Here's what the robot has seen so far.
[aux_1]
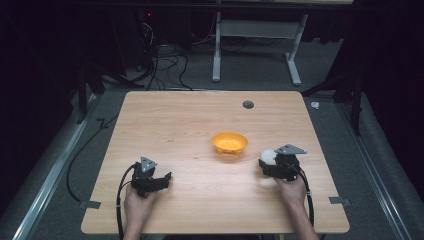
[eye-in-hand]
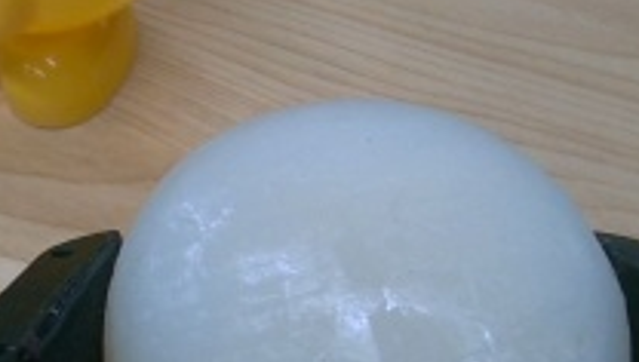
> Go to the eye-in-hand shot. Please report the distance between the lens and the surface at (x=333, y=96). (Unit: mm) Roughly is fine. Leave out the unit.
179
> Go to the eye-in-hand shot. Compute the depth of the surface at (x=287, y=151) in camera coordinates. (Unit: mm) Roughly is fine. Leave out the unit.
83
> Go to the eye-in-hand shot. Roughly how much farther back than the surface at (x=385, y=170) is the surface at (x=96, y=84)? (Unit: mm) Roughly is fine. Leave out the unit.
85
